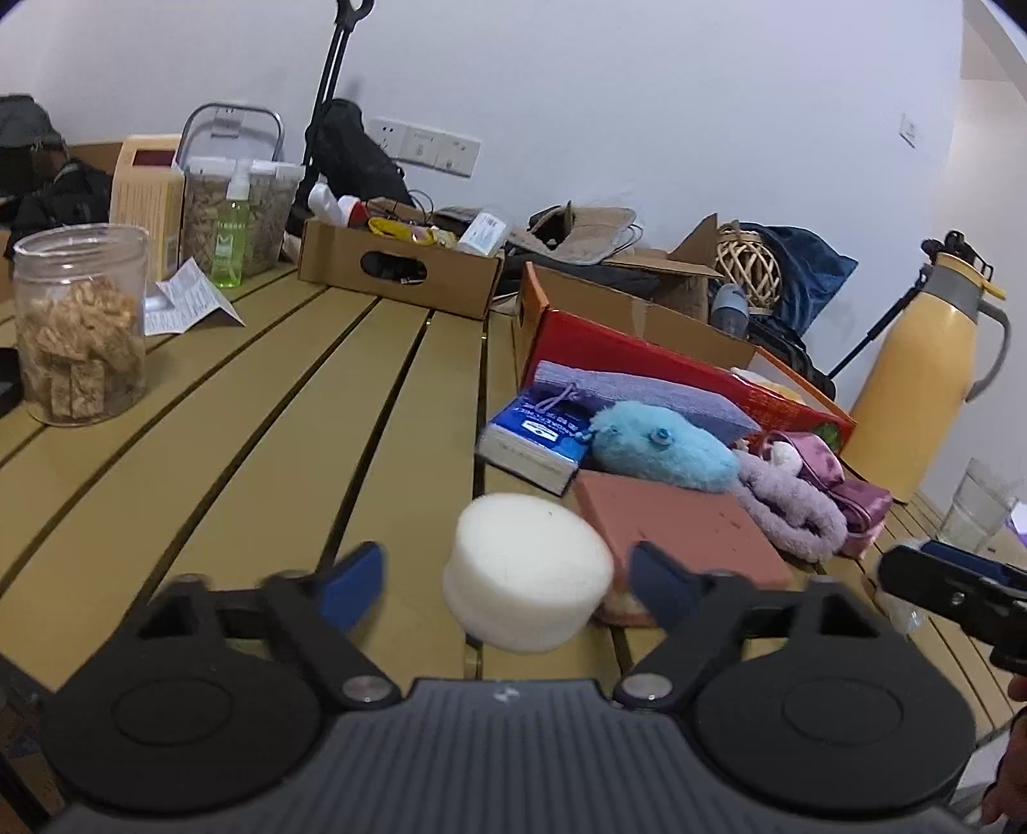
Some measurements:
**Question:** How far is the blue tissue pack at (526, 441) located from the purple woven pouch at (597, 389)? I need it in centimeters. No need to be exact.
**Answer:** 6 cm

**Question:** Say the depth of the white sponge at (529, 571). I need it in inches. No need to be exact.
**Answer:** 6 in

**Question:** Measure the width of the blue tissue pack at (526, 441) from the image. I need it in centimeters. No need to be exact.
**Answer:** 5 cm

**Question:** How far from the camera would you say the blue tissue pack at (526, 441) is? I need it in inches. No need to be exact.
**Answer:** 10 in

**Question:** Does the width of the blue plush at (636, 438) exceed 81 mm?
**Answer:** no

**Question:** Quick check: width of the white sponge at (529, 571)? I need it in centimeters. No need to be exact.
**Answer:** 6 cm

